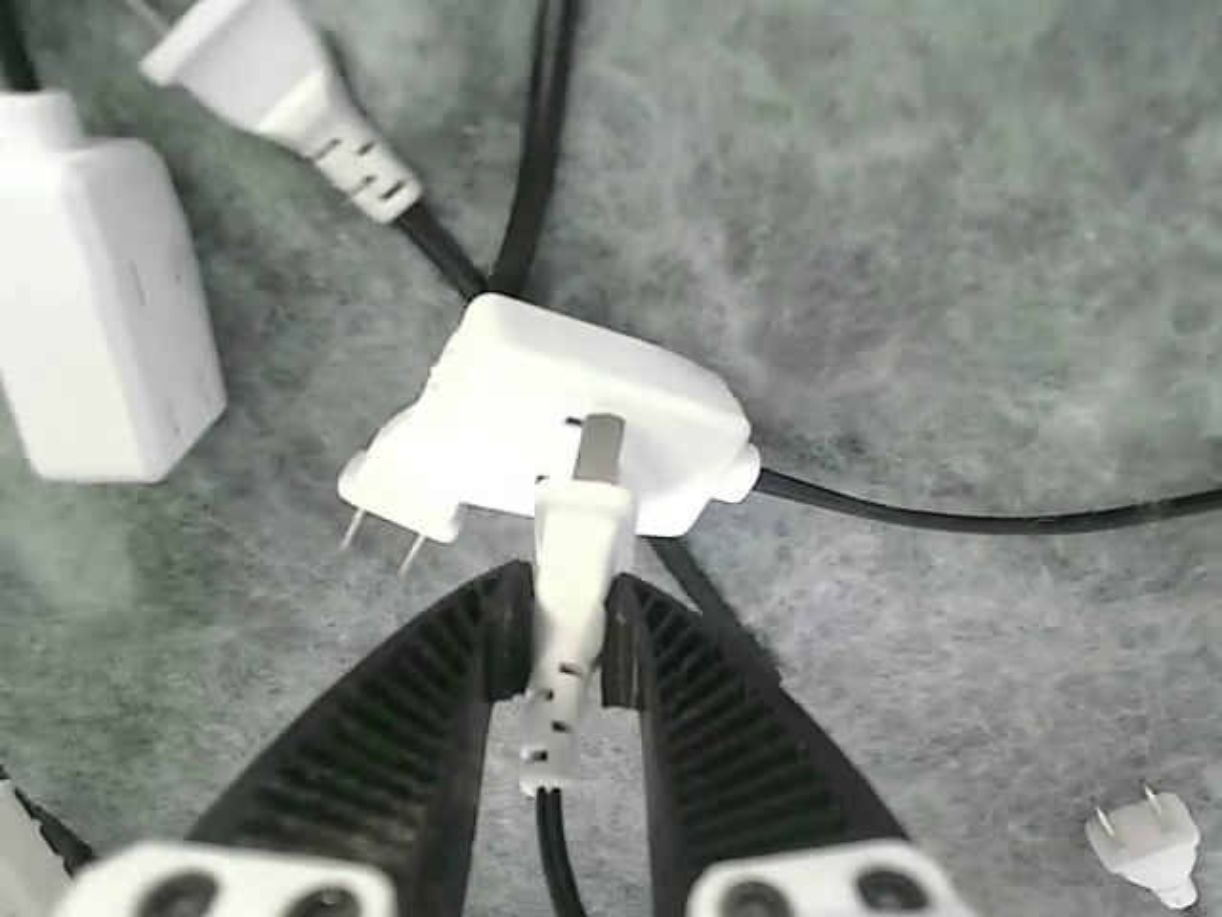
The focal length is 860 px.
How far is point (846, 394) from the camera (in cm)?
15.9
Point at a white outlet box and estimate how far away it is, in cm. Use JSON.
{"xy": [96, 287], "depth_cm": 12.3}
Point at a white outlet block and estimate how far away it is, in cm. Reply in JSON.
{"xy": [556, 430], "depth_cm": 13.6}
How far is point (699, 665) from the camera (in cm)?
11.0
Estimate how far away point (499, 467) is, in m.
0.15
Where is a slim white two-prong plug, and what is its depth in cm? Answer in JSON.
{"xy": [569, 575], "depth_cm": 12.9}
